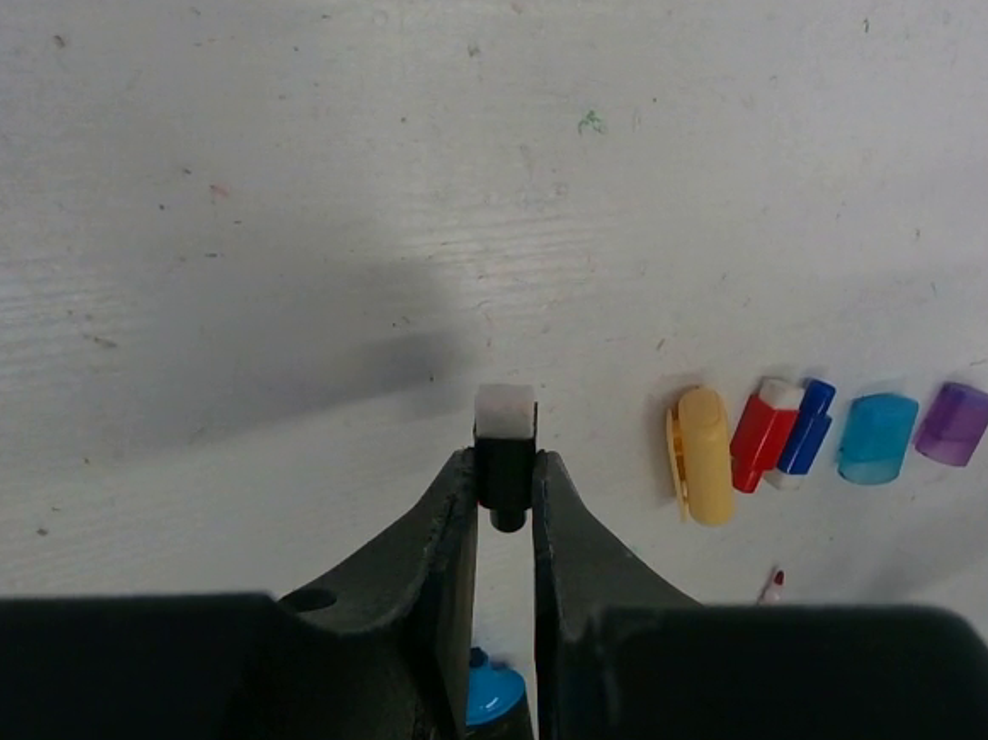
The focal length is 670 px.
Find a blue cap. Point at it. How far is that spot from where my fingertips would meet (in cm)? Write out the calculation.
Where the fingertips would meet: pixel (511, 459), depth: about 14.8 cm
Blue cap: pixel (883, 419), depth: about 24.1 cm
Ahead = object depth - fingertip depth = 24.1 - 14.8 = 9.3 cm
Right of the fingertips: about 13.1 cm
Down from the fingertips: about 0.1 cm
Total distance = sqrt(ahead^2 + right^2 + down^2) = sqrt(9.3^2 + 13.1^2 + 0.1^2) = 16.1 cm
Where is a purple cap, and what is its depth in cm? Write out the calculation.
Location: (963, 410)
Opposite edges: (935, 460), (974, 389)
Apparent span = sqrt((974 - 935)^2 + (460 - 389)^2) = 81 px
Physical span: about 3.2 cm
Depth = focal length * physical span / apparent span = 670 * 3.2 / 81 = 26.5 cm
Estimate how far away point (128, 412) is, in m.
0.15
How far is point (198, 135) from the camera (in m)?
0.13
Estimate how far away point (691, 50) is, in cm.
16.2
